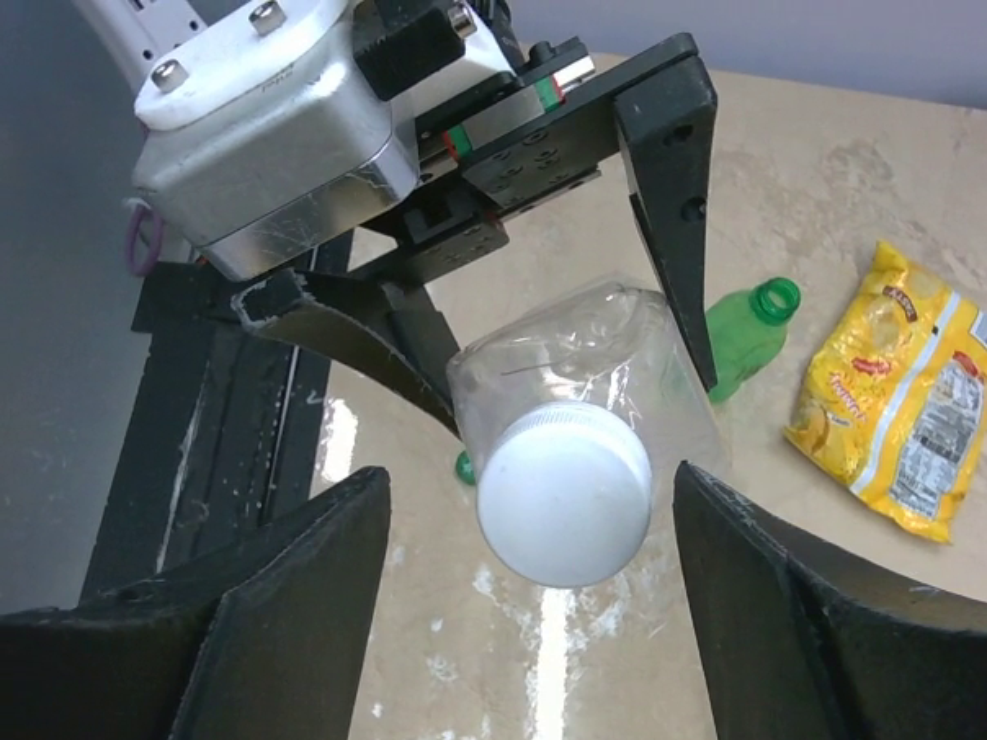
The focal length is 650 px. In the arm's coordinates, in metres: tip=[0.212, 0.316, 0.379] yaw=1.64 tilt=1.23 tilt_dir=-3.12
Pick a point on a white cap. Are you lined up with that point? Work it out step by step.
White cap: pixel (564, 481)
Going straight down, the gripper lands at: (529, 479)
Offset right in the image: about 0.007 m
Offset up in the image: about -0.002 m
Image right, in the arm's axes = (cos(yaw), sin(yaw)) = (cos(1.64), sin(1.64)) = (-0.069, 0.998)
Image up, in the arm's axes = (-sin(yaw), cos(yaw)) = (-0.998, -0.069)
Move = offset right * image right + offset up * image up = 0.007 * (-0.069, 0.998) + (-0.002) * (-0.998, -0.069) = (0.002, 0.007) m
Goal = tip + move = (0.212, 0.316) + (0.002, 0.007) = (0.214, 0.323) m
Length of the move = sqrt(0.002^2 + 0.007^2) = 0.007 m
Lined up (within 0.02 m)? 0.007 < 0.02, so yes
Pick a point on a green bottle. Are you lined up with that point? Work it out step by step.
Green bottle: pixel (749, 319)
Going straight down, the gripper lands at: (529, 479)
Offset right in the image: about 0.180 m
Offset up in the image: about 0.172 m
Image right, in the arm's axes = (cos(yaw), sin(yaw)) = (cos(1.64), sin(1.64)) = (-0.069, 0.998)
Image up, in the arm's axes = (-sin(yaw), cos(yaw)) = (-0.998, -0.069)
Move = offset right * image right + offset up * image up = 0.180 * (-0.069, 0.998) + 0.172 * (-0.998, -0.069) = (-0.184, 0.168) m
Goal = tip + move = (0.212, 0.316) + (-0.184, 0.168) = (0.028, 0.484) m
Length of the move = sqrt((-0.184)^2 + 0.168^2) = 0.249 m
Lined up (within 0.02 m)? 0.249 >= 0.02, so no
